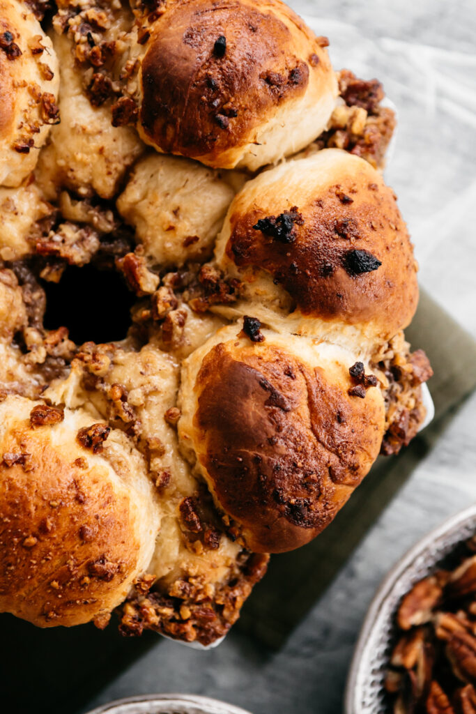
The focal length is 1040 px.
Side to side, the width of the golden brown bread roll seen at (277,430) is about 7 centimeters.
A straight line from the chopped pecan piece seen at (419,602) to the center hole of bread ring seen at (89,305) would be 20 centimeters long.
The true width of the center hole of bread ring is 3 centimeters.
